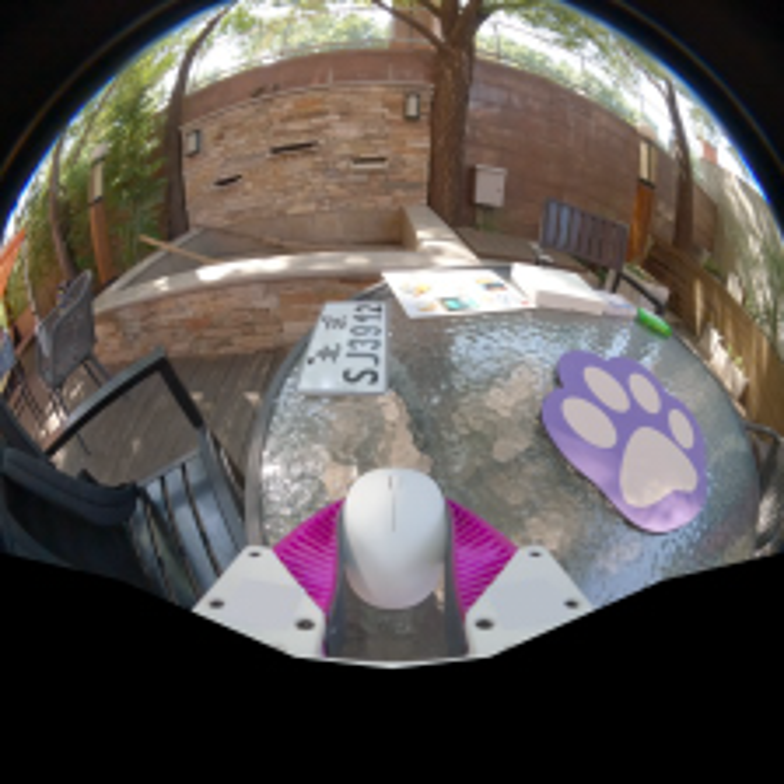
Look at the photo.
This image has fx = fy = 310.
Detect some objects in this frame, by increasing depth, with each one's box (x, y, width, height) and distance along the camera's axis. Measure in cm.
1. white license plate: [298, 301, 90, 95], 32.5 cm
2. white box: [511, 262, 95, 53], 42.3 cm
3. white printed paper: [385, 270, 147, 48], 44.2 cm
4. black metal chair: [532, 200, 133, 115], 113.7 cm
5. grey electrical box: [472, 164, 36, 42], 253.9 cm

